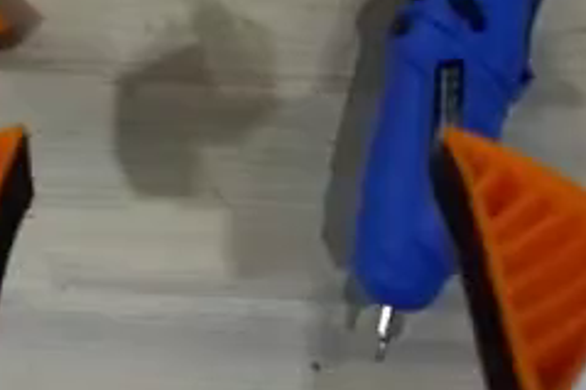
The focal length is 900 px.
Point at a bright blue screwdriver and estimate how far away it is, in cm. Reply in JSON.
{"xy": [464, 35], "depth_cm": 32.1}
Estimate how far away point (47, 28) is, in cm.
36.6
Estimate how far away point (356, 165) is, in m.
0.370
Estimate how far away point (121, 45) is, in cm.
36.7
